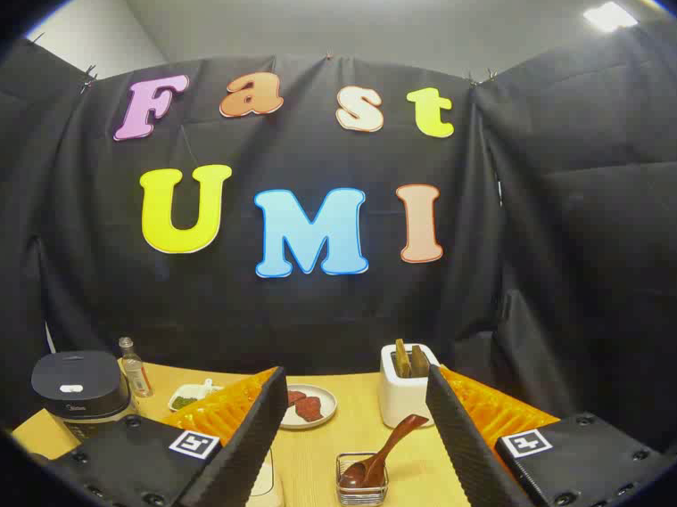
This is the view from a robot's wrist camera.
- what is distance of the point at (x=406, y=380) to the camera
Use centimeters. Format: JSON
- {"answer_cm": 51.2}
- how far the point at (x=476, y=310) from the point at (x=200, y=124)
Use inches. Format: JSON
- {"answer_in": 50.5}
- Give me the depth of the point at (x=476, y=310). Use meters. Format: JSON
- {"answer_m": 0.984}
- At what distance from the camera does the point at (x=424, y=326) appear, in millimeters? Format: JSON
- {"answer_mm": 1011}
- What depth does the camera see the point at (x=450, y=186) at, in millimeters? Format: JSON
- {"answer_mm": 1054}
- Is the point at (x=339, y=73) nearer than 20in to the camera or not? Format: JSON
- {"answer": false}
